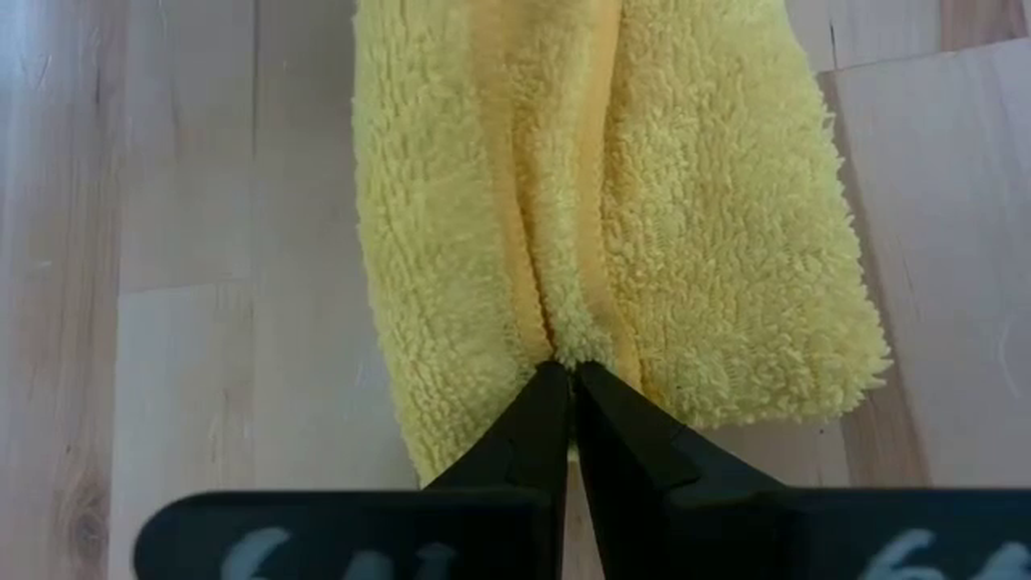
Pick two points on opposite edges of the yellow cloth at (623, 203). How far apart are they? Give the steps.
Actual size ~ 9.3 cm
Opposite edges: (362, 246), (836, 169)
Size in pixels = sqrt((836 - 362)**2 + (246 - 169)**2) = 480 px
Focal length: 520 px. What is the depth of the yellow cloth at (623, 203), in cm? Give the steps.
Distance from the camera = focal length * actual size / size in pixels = 520 * 9.3 / 480 = 10.1 cm
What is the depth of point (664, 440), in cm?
7.0
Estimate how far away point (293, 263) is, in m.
0.126
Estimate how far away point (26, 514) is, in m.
0.137
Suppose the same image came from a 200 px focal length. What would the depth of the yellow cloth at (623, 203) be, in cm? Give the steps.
Distance from the camera = focal length * actual size / size in pixels = 200 * 9.3 / 480 = 3.9 cm
